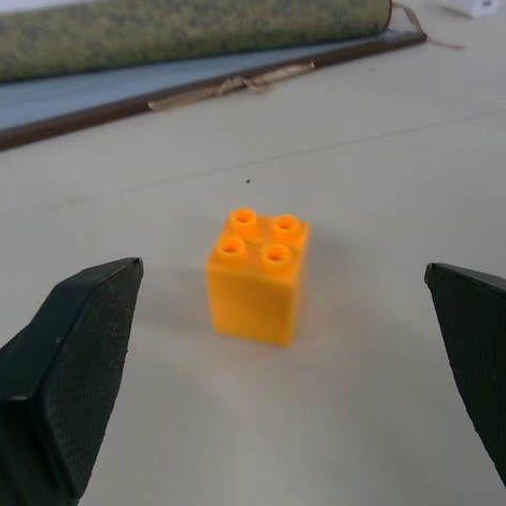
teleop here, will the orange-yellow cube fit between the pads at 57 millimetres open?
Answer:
Yes.
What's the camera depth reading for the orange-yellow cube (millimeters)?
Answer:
138
